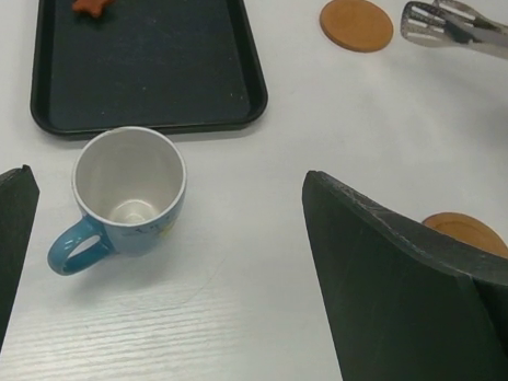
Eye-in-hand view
Input: If the image were rotated by two quarter turns, would the blue cup sit on the right or left?
(A) left
(B) right
Output: (B) right
Input: Relative to the blue cup, is the camera's pointing error a leftward one?
(A) yes
(B) no
Output: (B) no
